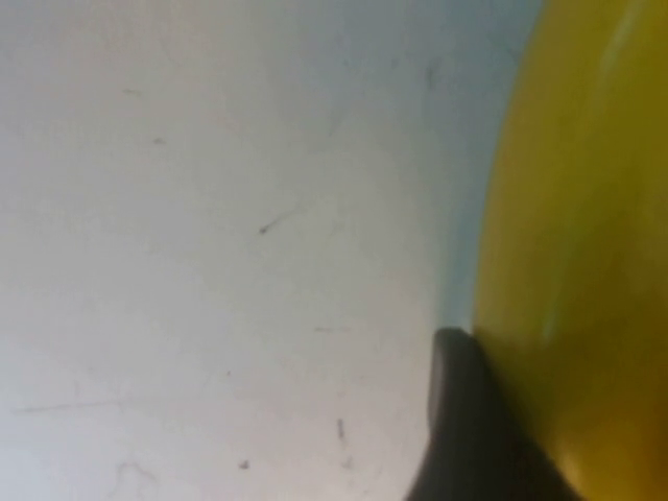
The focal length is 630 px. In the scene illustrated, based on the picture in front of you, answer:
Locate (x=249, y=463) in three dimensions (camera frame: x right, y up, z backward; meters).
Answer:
(-0.018, -0.049, -0.151)

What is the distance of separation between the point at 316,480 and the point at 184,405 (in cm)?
3.6

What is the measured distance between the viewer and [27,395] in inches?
6.04

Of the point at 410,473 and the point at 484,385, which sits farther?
the point at 410,473

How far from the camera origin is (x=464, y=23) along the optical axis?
129mm

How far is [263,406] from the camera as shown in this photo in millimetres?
148

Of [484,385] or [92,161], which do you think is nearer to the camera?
[484,385]

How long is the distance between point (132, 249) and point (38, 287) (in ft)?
0.081

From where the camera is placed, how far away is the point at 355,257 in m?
0.140

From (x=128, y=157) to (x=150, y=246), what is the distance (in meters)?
0.021

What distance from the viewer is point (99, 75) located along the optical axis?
0.137 metres

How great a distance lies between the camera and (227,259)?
0.143 meters

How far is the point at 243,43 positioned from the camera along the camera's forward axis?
0.134 m

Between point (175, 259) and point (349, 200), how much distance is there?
4.2 cm

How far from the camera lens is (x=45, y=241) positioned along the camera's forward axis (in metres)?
0.146

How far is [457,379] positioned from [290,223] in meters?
0.058

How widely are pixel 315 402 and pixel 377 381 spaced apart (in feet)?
0.050

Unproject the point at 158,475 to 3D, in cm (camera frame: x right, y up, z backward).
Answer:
(-4.1, -5.3, -15.4)

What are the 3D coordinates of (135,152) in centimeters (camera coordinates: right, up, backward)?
(-4.2, 2.3, -14.0)

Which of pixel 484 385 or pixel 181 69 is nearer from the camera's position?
pixel 484 385

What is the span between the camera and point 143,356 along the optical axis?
0.488ft
